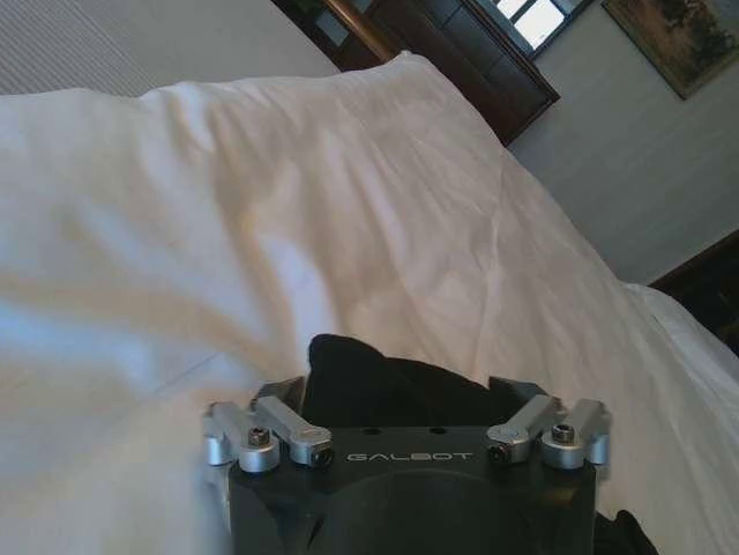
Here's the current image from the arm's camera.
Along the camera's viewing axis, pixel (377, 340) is 25.4 centimetres out.
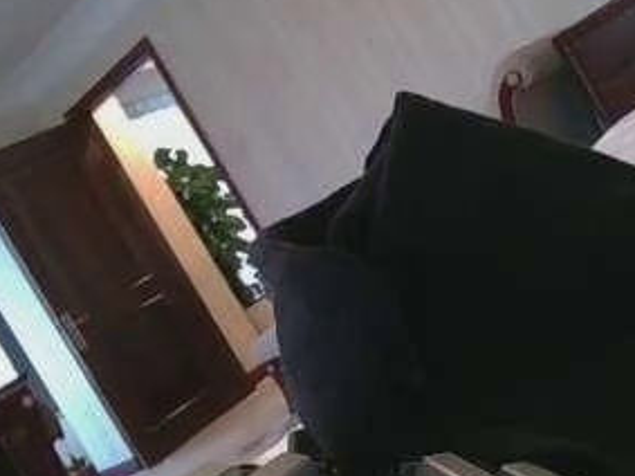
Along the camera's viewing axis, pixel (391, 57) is 408.3 centimetres out.
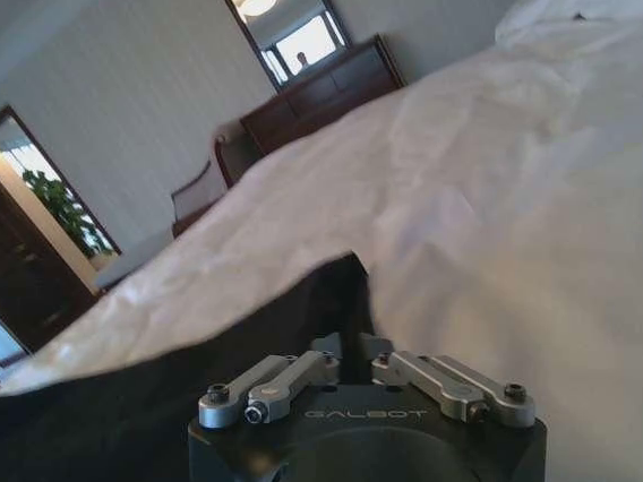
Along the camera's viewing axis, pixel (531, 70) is 65.7 centimetres out.
